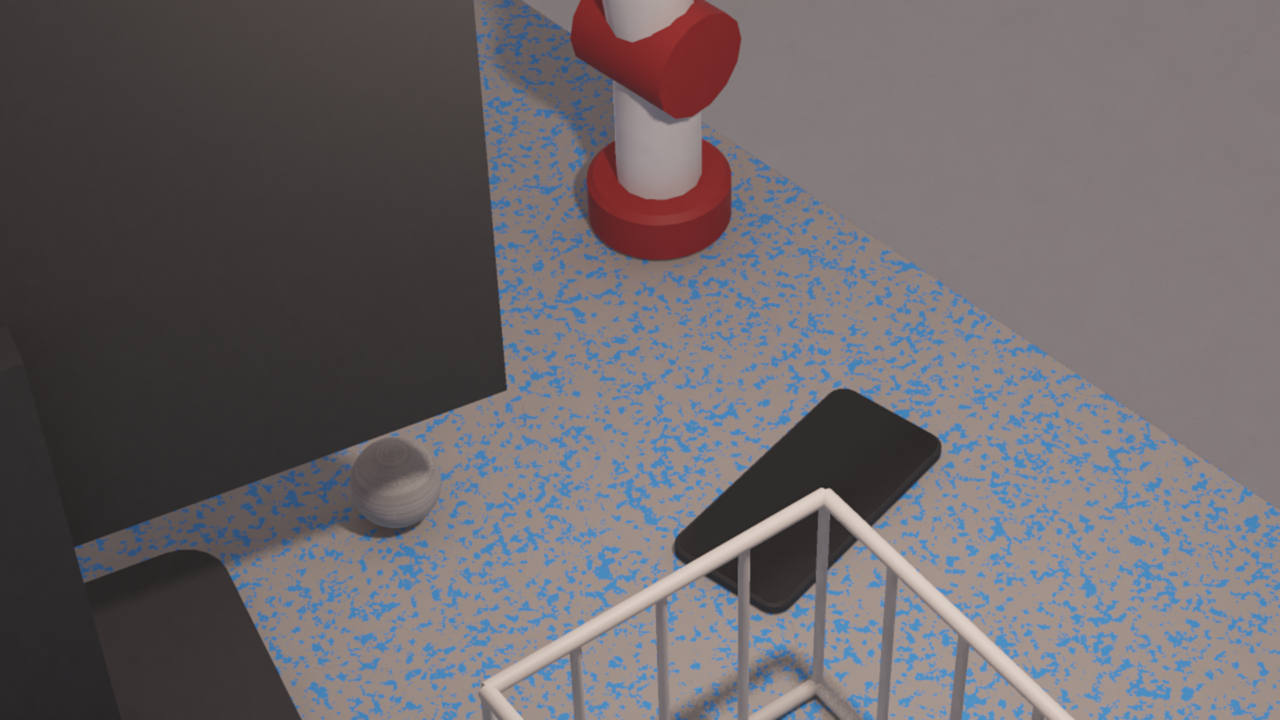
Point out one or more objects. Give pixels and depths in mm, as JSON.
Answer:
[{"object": "phone", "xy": [802, 463], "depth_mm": 1397}]

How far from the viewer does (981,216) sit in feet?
8.648

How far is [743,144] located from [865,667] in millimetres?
1466

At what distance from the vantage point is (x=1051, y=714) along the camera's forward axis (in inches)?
43.35

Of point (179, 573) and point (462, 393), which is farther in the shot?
point (179, 573)

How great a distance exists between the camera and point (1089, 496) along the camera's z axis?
1.386m

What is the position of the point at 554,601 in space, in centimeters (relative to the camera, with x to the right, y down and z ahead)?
(-4.4, 12.5, 134.4)

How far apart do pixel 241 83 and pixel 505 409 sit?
40.8 centimetres

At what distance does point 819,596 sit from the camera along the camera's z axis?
124.3 centimetres

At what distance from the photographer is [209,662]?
51.51 inches

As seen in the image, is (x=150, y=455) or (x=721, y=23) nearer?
(x=150, y=455)

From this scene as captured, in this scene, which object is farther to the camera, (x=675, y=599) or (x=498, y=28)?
(x=498, y=28)

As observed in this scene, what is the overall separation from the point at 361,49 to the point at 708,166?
47.0 centimetres

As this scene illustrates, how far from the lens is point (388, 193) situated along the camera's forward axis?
1.147 m

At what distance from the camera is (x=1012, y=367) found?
4.777 feet

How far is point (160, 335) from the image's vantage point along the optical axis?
1.140 meters

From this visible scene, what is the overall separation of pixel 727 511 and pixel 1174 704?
25.2cm

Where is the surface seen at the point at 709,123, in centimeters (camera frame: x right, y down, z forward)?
(7.4, -25.1, 274.9)
